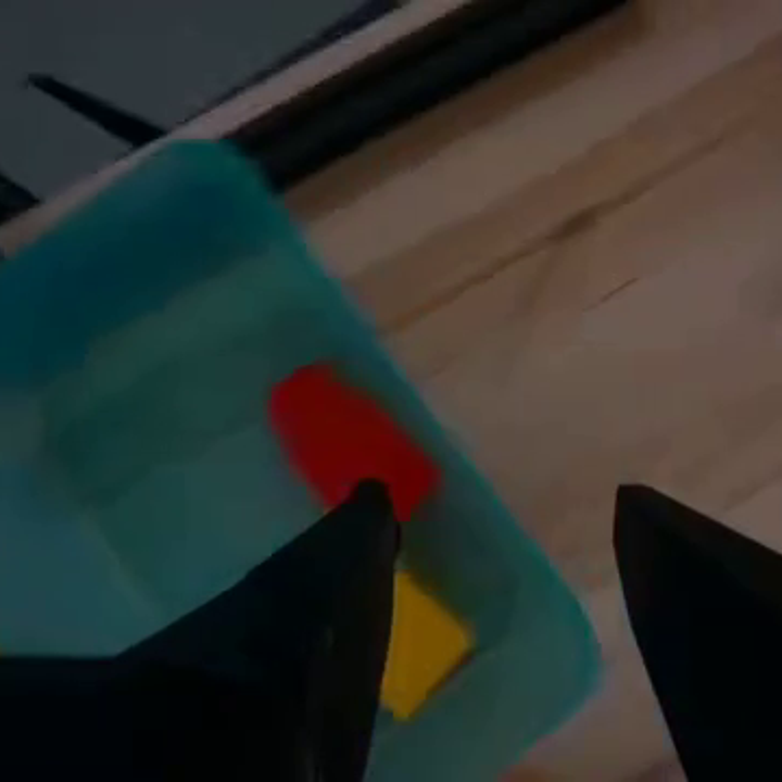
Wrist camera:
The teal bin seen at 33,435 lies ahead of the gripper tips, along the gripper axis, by 5.0 in.
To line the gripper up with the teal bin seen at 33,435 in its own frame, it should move 6.2 in left and 1.6 in down.
